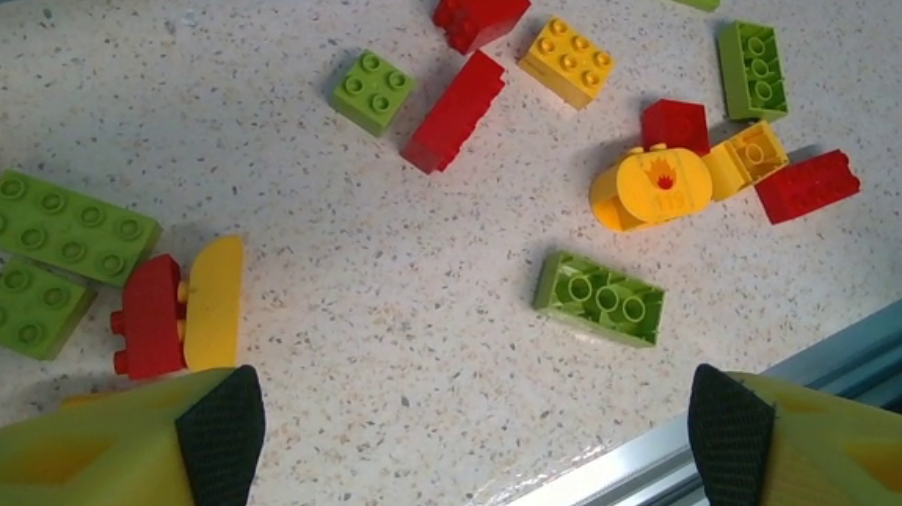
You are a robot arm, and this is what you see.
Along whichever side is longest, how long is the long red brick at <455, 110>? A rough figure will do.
Somewhere around 7 cm.
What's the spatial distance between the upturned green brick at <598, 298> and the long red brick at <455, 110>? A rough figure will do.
I get 13 cm.
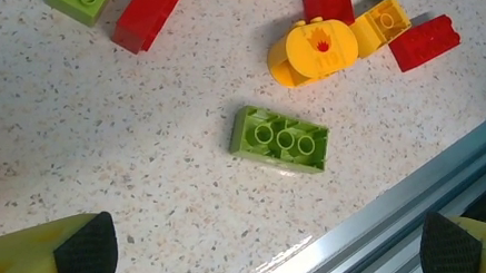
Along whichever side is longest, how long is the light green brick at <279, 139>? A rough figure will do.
Somewhere around 7 cm.
